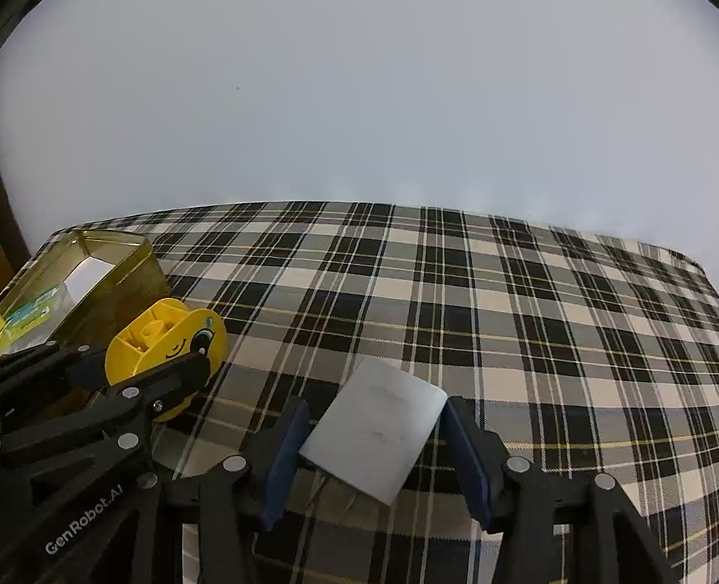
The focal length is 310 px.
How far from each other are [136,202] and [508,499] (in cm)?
50.5

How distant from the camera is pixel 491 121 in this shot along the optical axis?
0.774 feet

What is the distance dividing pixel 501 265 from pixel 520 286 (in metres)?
0.026

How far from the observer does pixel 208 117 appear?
0.269 metres

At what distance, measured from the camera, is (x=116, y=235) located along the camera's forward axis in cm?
19.9

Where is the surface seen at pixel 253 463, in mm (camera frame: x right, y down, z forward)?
(-30, 46, 72)

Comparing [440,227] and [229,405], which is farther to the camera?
[440,227]

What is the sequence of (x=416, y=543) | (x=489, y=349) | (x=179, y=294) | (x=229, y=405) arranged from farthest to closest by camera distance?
(x=179, y=294), (x=489, y=349), (x=229, y=405), (x=416, y=543)

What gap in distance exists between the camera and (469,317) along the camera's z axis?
0.593 feet

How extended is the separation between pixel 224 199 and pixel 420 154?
0.748 feet

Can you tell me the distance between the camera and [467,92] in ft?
0.731

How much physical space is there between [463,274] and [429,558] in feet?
0.593

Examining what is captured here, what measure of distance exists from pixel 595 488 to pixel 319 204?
1.020 feet

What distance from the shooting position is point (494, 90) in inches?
8.47

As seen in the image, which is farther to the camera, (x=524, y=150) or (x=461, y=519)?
(x=524, y=150)

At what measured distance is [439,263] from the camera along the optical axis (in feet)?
0.736

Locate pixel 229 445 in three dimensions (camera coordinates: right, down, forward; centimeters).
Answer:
(-6.0, 6.7, 11.9)

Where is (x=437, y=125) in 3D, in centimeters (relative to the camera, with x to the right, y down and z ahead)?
(6.9, -15.5, 25.0)

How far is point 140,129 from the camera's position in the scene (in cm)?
27.8

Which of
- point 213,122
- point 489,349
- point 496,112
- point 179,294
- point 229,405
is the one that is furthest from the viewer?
point 213,122

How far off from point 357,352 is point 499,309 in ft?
0.318

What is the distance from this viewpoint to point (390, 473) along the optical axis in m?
0.083

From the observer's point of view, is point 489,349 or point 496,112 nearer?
point 489,349
